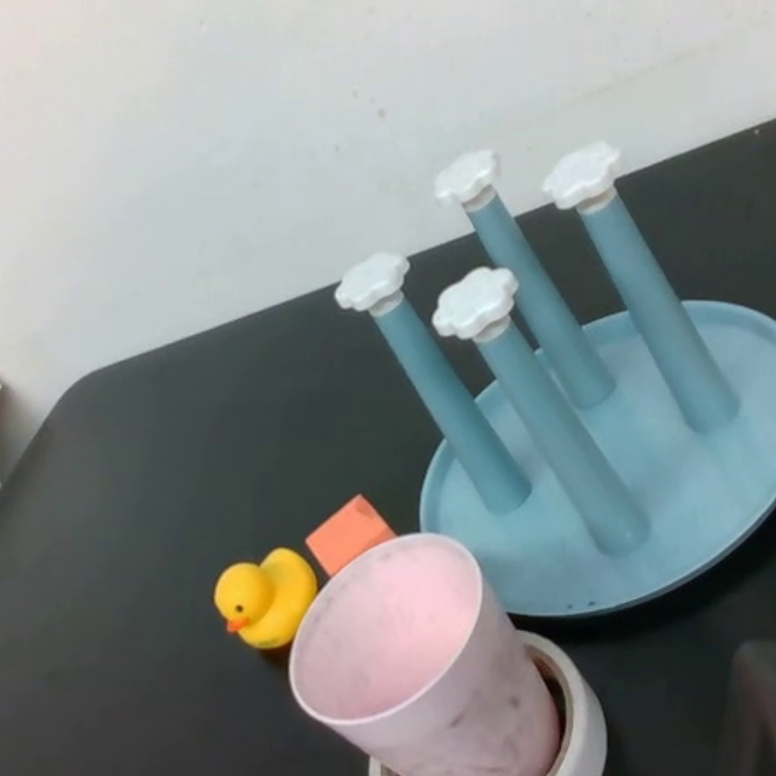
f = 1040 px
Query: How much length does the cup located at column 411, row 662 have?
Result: The real-world length of the cup located at column 411, row 662 comes to approximately 9.9 cm.
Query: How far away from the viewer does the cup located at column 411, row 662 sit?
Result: The cup located at column 411, row 662 lies at roughly 38.6 cm from the camera.
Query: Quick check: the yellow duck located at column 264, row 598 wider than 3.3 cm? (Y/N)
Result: Y
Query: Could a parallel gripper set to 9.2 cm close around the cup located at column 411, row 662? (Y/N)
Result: Y
